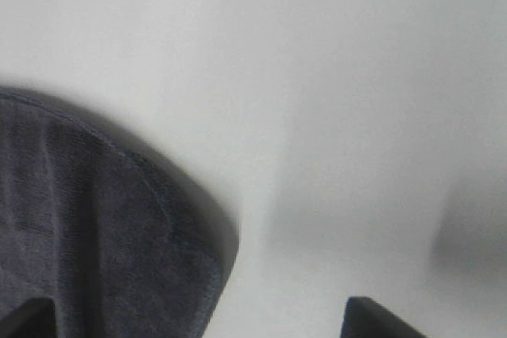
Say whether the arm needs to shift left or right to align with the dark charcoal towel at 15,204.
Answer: left
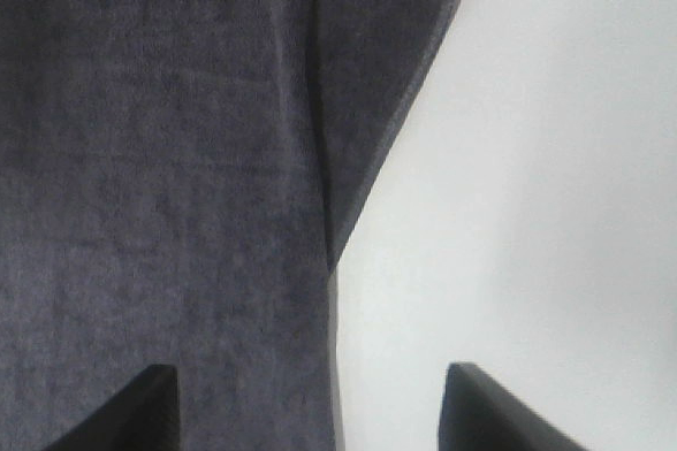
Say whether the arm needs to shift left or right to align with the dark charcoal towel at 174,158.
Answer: left
